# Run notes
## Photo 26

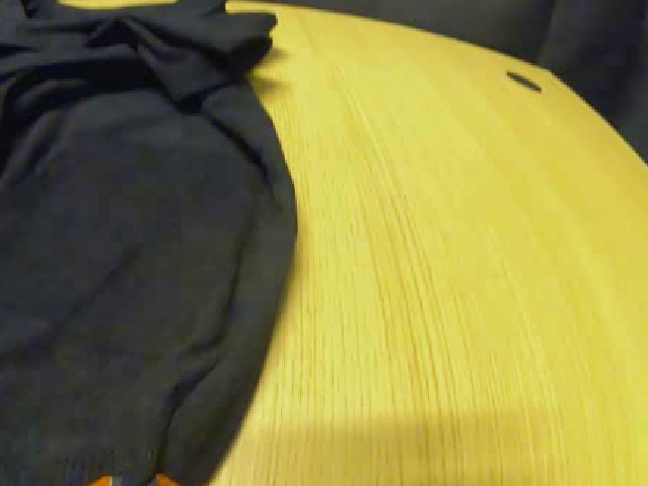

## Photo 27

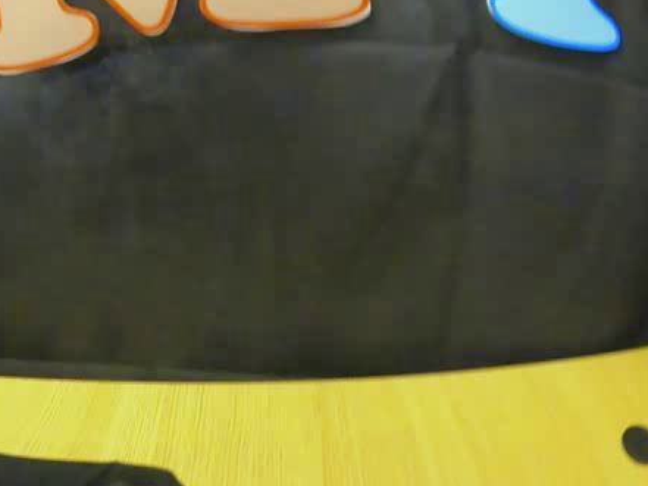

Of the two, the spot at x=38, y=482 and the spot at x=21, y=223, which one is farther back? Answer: spot at x=21, y=223
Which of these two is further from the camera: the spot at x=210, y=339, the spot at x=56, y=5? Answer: spot at x=210, y=339
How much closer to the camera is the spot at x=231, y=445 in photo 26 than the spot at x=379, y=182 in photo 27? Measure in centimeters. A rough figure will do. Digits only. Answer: 30
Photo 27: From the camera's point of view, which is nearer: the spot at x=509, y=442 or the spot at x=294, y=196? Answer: spot at x=509, y=442
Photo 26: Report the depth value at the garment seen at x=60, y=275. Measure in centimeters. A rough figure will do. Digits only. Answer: 17
